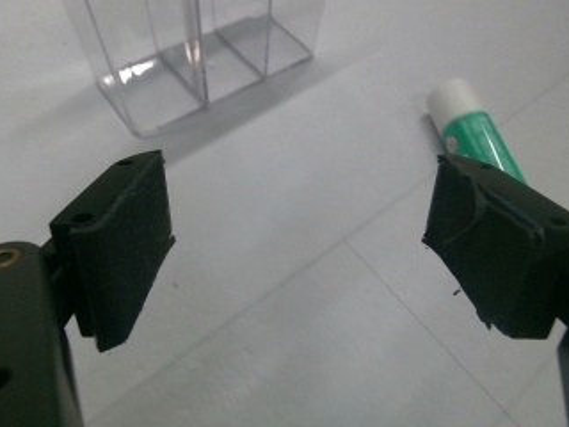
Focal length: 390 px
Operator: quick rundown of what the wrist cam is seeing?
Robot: The two black gripper jaws are open over a pale surface with thin lines across it. A clear plastic container with dividers sits at the top left, and a green tube with a white cap lies on the right, partly hidden by the right jaw.
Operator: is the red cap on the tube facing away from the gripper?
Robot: The cap is white, not red.
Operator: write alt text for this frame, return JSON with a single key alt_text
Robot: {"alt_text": "Wrist camera view of two black gripper fingers open above a pale surface, with a clear divided container and a green and white tube nearby"}
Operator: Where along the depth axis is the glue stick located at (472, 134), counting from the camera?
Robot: approx. 19.4 centimeters
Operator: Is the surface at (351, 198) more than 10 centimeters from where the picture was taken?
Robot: yes
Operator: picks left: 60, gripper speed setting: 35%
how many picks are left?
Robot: There are 60 picks left.
